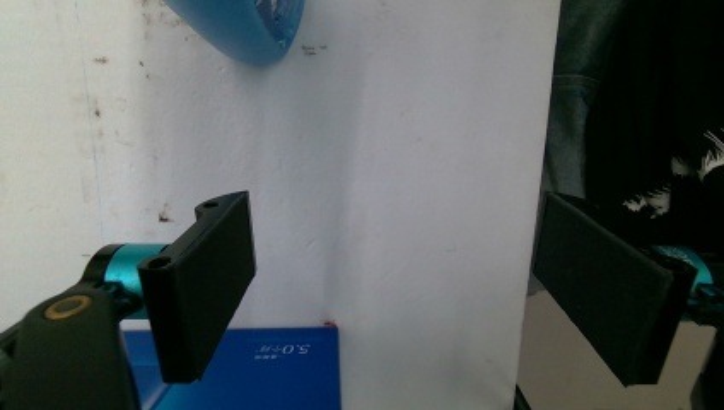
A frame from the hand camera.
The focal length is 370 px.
### Camera-to-point at <484, 257> range in cm? A rough figure will do. Leave out the unit.
27

### How far does the point at <617, 139> lie from the point of view of this shot in cm? A rough figure will do. Leave out the unit.
34

### hey which is further back, the point at <291, 344> or the point at <103, 298>
point at <291, 344>

### Along the viewing direction, how far away is the point at <91, 50> in cm? A rough figure will do. Leave out the unit.
22

### The point at <333, 219> from the point at <103, 298>, distance in cm? A rough figure will do. Leave out the unit.
19

